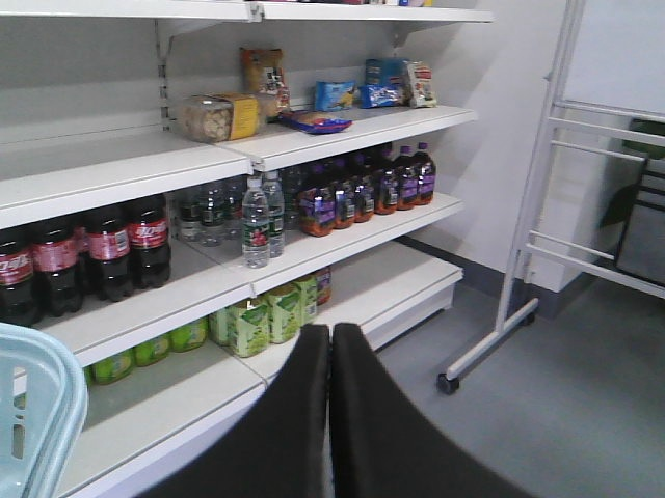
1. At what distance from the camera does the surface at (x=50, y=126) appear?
~108.7cm
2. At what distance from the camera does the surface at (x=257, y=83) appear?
~135.1cm
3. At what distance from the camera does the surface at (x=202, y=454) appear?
~6.7cm
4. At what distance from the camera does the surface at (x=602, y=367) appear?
~161.1cm
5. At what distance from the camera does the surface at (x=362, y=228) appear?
~148.3cm
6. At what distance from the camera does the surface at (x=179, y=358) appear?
~130.0cm
